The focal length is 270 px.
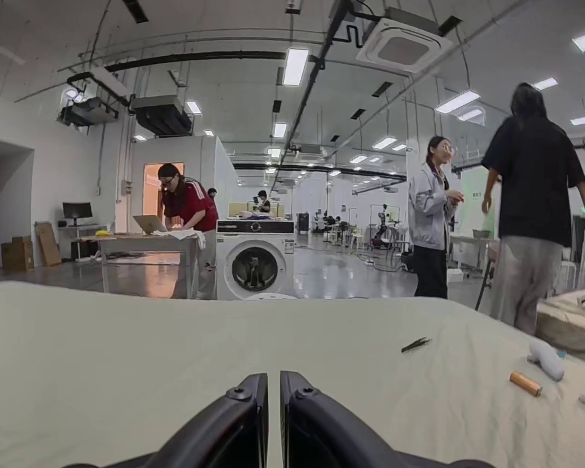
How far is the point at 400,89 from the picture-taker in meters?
7.270

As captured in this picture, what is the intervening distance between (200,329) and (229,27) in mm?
6113

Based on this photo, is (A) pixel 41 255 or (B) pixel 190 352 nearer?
(B) pixel 190 352

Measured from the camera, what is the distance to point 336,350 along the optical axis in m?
0.522

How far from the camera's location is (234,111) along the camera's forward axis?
8.213 m

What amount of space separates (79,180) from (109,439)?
7038 millimetres

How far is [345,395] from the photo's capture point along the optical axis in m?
0.362

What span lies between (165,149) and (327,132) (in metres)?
5.062

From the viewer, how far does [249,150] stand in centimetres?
857.0

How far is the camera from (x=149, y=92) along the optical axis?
6.852 m

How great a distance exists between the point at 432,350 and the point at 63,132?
279.17 inches

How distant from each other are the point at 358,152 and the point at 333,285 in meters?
6.051

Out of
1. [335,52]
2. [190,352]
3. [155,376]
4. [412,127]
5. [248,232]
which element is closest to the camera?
[155,376]

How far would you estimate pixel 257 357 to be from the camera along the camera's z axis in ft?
1.589

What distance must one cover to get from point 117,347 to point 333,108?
361.95 inches

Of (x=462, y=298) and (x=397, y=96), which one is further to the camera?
(x=397, y=96)

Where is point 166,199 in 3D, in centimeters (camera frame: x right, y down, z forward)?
(-109.8, -31.6, 218.8)

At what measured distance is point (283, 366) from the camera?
45.0cm

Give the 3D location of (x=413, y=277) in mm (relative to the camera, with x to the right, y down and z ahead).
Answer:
(2066, 704, 4248)

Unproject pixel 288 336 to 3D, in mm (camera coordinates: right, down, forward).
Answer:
(-7, 236, 590)

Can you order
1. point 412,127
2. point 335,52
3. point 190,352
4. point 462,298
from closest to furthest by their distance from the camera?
point 190,352 → point 462,298 → point 335,52 → point 412,127

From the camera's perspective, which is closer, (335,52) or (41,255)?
(41,255)

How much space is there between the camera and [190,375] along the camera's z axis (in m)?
0.395
